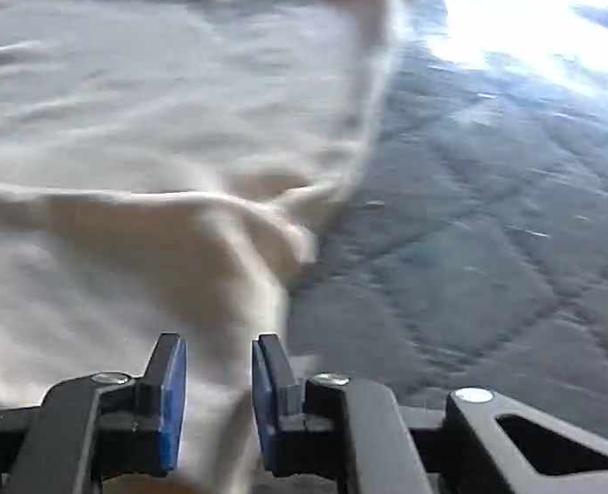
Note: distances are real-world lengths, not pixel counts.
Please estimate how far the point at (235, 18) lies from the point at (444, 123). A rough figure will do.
14 cm
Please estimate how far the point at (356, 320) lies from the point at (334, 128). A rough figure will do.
9 cm
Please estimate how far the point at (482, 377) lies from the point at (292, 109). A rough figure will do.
14 cm
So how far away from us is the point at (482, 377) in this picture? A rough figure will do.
20 cm
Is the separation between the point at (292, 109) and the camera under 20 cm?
no
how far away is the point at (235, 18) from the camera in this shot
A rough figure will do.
35 cm
